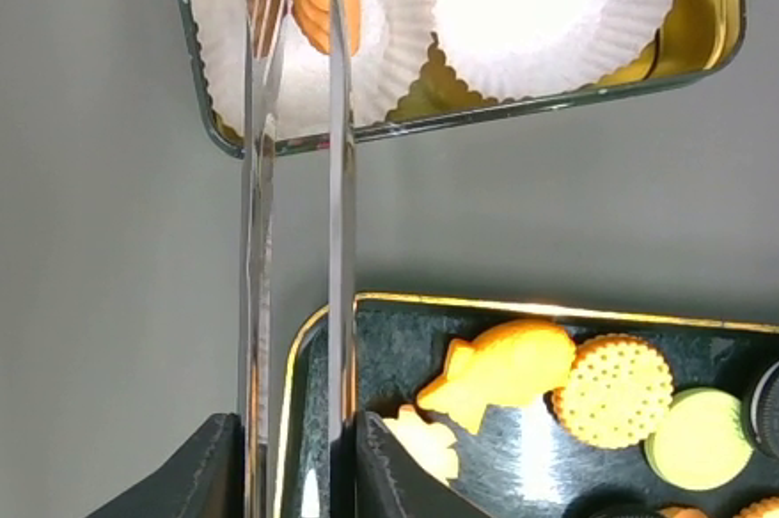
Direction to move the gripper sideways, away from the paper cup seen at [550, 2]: left.
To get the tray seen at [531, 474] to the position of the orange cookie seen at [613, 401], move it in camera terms 2.7 centimeters to the right, 3.3 centimeters up and 1.9 centimeters back.
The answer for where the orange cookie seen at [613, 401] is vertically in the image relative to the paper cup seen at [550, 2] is down.
